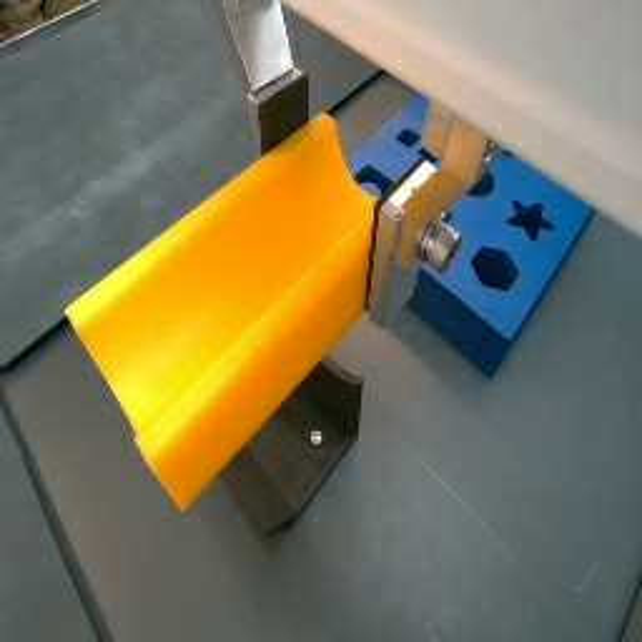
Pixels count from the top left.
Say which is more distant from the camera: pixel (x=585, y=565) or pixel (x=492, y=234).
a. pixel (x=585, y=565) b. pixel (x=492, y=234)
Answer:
b
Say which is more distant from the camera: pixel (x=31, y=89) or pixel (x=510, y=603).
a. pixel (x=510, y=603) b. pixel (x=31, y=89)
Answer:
b
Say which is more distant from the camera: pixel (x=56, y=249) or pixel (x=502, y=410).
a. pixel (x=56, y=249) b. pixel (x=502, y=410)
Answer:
a
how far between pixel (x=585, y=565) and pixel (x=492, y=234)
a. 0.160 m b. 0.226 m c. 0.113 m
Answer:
b
